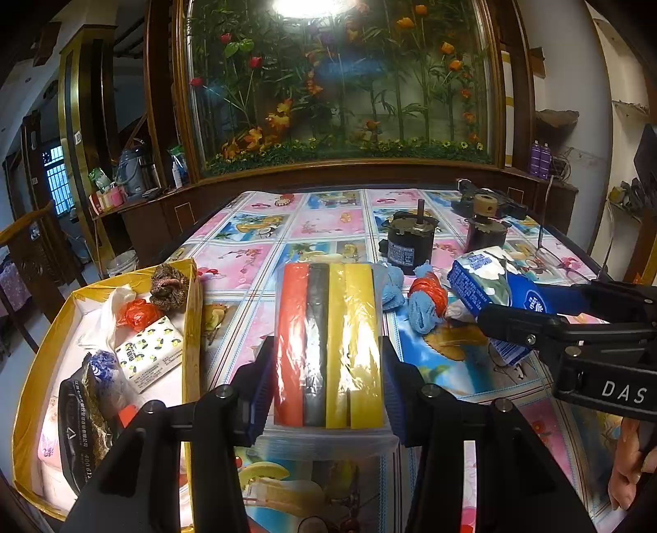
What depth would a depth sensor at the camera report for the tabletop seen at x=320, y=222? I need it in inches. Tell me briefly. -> 18.7 inches.
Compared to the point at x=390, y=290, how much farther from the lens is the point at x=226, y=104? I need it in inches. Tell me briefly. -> Around 35.0 inches deeper.
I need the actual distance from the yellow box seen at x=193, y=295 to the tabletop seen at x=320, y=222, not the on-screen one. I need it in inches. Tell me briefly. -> 11.4 inches or so.
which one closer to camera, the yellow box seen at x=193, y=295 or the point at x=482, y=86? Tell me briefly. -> That's the yellow box seen at x=193, y=295.
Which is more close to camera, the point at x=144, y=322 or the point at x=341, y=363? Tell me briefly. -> The point at x=341, y=363 is closer.
